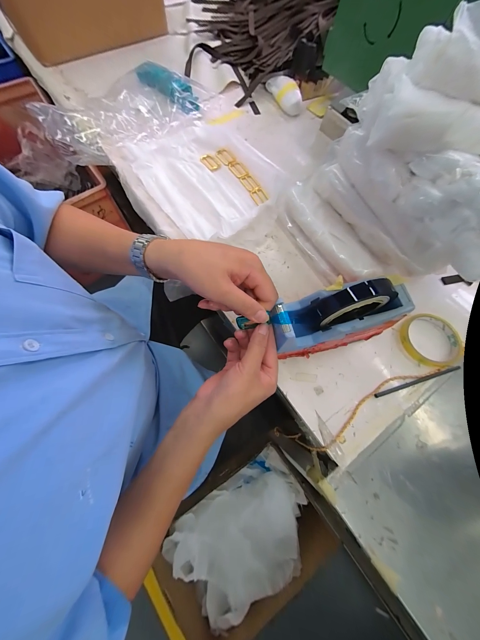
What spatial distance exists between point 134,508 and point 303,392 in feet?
0.843

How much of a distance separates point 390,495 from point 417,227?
34.9 cm

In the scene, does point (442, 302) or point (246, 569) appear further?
point (246, 569)

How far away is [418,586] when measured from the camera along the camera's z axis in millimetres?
267

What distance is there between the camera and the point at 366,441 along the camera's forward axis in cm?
32.1

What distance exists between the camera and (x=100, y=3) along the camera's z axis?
0.594m

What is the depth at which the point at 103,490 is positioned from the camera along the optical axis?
0.638ft

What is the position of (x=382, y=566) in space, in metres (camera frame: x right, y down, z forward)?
(0.174, 0.302, 0.276)

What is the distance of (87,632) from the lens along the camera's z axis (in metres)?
0.188

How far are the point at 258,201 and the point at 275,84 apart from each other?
0.374 meters

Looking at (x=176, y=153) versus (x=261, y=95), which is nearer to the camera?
(x=176, y=153)

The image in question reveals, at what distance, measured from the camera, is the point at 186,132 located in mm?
493

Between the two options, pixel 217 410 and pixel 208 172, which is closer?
pixel 217 410

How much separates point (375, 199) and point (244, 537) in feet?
2.840

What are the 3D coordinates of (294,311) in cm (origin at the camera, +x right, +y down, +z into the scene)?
(8.2, -1.3, 33.8)

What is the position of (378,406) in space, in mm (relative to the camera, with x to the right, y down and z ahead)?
(209, 130, 340)

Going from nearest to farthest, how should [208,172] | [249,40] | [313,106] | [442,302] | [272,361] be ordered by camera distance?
1. [272,361]
2. [442,302]
3. [208,172]
4. [313,106]
5. [249,40]

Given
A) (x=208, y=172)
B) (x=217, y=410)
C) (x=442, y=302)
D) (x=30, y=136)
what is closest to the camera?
(x=217, y=410)

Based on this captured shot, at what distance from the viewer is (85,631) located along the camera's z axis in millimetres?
187

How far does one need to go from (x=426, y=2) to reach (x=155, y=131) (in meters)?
0.459

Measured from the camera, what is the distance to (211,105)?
568mm

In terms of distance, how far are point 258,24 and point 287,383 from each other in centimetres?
108.0

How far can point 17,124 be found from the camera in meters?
1.097
